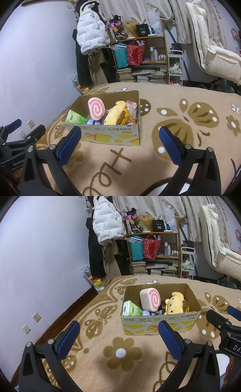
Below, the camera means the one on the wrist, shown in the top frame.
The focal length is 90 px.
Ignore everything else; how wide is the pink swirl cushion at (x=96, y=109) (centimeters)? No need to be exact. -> 6 cm
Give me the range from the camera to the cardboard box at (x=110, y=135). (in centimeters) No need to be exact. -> 24 cm
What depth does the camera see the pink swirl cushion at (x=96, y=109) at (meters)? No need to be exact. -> 0.31 m
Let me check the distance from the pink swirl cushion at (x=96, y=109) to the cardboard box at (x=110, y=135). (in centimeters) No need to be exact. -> 11 cm
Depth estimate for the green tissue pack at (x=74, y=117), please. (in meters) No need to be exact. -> 0.28 m
